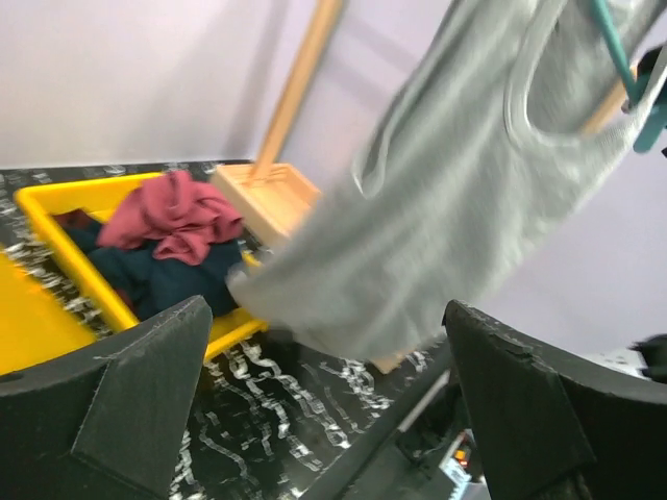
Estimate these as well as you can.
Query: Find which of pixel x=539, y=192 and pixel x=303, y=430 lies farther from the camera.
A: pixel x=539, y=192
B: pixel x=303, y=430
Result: B: pixel x=303, y=430
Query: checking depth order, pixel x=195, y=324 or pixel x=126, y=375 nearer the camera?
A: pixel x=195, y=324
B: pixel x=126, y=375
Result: B: pixel x=126, y=375
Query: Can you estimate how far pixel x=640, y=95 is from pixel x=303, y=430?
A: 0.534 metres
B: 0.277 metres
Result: A: 0.534 metres
